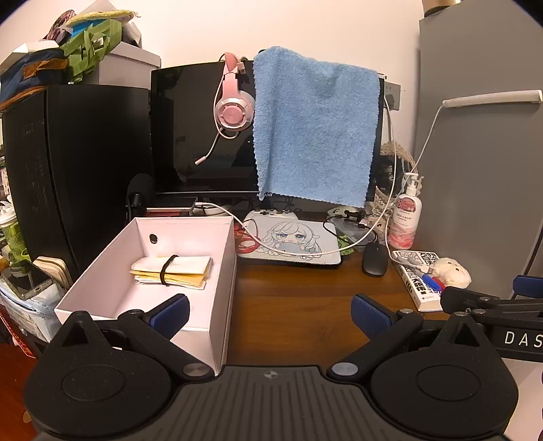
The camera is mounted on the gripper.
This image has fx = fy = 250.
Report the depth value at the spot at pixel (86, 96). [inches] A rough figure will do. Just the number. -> 13
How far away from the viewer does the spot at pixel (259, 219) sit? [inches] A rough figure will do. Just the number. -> 25
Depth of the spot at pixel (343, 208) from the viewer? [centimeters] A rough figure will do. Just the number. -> 70
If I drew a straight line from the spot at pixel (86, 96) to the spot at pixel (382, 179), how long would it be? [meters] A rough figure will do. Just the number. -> 0.75
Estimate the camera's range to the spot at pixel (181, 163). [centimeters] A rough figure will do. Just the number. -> 60
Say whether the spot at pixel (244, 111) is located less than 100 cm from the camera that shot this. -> Yes.
